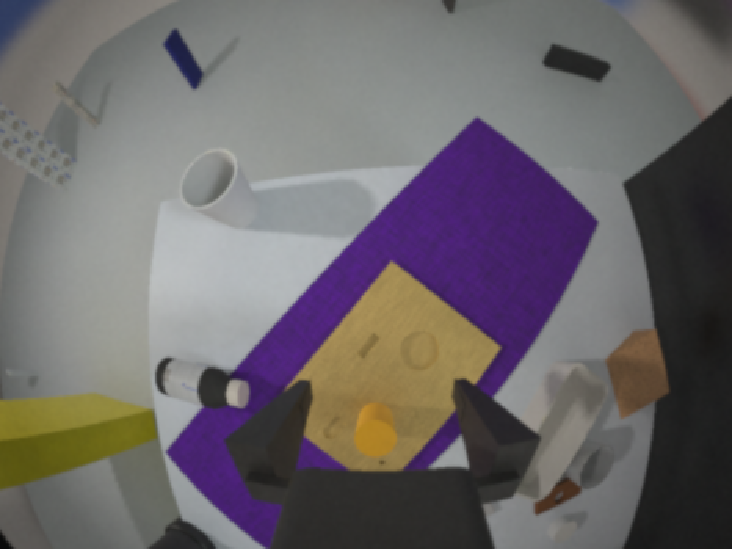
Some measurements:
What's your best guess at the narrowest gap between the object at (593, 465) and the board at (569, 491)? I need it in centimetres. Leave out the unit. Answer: 0.9
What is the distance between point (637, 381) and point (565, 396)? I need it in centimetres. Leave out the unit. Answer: 13.5
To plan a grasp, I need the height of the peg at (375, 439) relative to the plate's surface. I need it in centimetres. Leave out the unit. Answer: 6.3
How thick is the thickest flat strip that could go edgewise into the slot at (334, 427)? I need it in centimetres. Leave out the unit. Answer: 1.5
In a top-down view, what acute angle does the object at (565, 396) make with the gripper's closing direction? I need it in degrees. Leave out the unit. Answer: 55
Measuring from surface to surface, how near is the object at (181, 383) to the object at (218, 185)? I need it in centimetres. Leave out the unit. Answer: 16.7
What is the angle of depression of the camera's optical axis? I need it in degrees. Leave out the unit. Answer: 79
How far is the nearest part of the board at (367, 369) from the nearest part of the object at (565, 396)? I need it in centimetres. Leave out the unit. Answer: 8.0
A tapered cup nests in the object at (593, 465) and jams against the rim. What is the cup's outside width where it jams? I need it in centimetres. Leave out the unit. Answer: 5.8
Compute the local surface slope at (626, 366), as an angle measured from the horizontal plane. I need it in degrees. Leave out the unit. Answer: 31
